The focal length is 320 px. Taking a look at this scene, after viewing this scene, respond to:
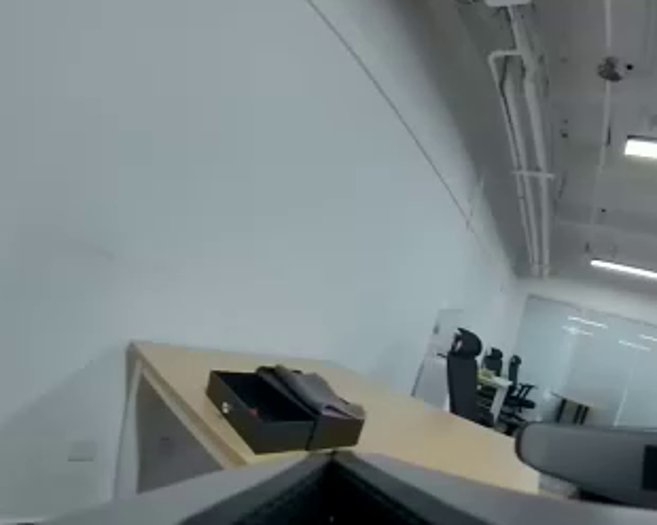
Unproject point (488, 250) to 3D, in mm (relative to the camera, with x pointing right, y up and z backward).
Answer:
(1738, 152, -3289)

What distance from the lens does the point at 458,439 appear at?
79.0cm

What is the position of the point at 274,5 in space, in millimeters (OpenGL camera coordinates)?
(-184, 914, -977)

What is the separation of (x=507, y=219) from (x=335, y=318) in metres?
3.376

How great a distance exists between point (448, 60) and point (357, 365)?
213.9 centimetres

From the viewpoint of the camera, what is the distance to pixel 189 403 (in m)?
0.547

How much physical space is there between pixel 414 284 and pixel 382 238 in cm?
53.8

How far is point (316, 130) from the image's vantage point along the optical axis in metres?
1.224

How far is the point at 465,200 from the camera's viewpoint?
2524 mm

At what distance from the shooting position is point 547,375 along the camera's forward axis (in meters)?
3.895

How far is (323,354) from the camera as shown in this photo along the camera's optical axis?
57.15 inches

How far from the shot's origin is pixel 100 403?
2.401ft

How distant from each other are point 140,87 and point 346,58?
89.6 centimetres

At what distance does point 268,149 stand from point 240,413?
0.864 metres

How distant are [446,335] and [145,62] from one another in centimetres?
244.0

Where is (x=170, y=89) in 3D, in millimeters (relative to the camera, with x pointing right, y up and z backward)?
(-430, 487, -790)

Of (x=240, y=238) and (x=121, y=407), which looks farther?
(x=240, y=238)

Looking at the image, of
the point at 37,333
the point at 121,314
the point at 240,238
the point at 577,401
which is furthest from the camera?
the point at 577,401

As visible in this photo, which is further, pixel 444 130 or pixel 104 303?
pixel 444 130

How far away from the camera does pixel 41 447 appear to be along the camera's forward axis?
597mm

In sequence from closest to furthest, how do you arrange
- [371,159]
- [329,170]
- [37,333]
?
[37,333] → [329,170] → [371,159]

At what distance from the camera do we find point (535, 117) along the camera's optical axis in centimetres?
190.8

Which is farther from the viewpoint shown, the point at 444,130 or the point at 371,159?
the point at 444,130
